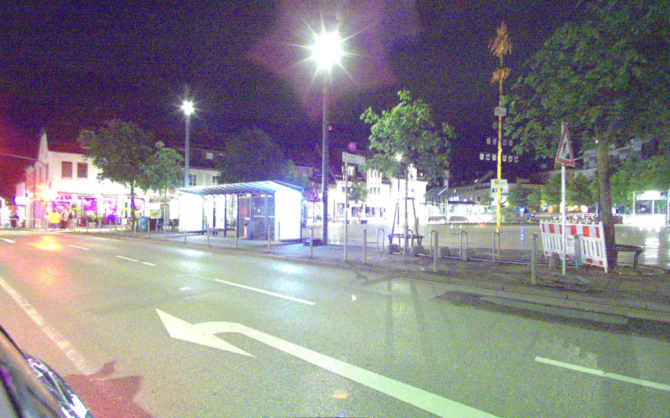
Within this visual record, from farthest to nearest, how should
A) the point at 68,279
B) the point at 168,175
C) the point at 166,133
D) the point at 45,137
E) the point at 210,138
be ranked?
the point at 210,138, the point at 166,133, the point at 45,137, the point at 168,175, the point at 68,279

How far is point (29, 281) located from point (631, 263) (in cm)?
1399

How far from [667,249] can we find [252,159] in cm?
2824

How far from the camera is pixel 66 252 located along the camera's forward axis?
12843 mm

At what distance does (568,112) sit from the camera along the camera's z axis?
8801mm

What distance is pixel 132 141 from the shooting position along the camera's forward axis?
86.9ft

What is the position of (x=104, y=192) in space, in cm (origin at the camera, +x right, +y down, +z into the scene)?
(-2248, -148, 3481)

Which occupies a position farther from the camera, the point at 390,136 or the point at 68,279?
the point at 390,136

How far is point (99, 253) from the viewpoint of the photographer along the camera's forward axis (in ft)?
40.0

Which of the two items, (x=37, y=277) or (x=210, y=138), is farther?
(x=210, y=138)

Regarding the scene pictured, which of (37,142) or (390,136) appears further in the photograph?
(37,142)

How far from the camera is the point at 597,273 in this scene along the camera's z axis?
7.48m

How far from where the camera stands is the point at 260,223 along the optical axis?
18285mm

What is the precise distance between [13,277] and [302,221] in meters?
9.77

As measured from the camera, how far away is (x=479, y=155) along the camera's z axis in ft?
74.5

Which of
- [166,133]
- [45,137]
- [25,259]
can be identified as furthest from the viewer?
[166,133]

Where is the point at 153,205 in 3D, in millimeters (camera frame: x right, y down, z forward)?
(-19149, -222, 37775)

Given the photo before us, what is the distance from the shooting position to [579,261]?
28.5 ft

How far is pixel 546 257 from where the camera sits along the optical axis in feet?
31.7

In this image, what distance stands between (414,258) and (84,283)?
8.17 metres

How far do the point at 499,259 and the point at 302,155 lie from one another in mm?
46674

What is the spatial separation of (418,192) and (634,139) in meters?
56.9

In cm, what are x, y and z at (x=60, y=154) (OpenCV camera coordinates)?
(-2520, -485, 3262)
